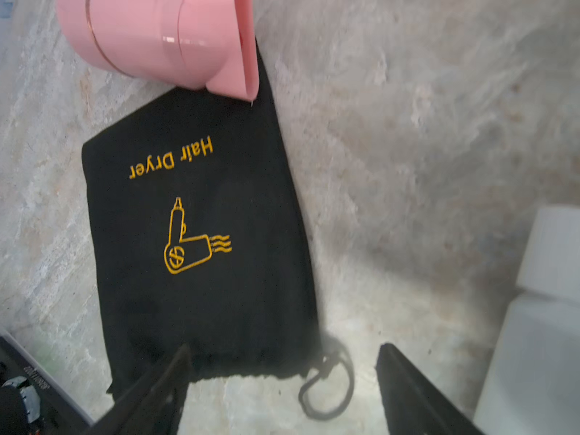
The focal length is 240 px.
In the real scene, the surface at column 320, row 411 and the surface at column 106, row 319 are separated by 0.221 m, point to point.
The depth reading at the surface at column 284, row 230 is 0.185 m.
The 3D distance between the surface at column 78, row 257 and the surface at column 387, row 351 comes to 0.318 m.
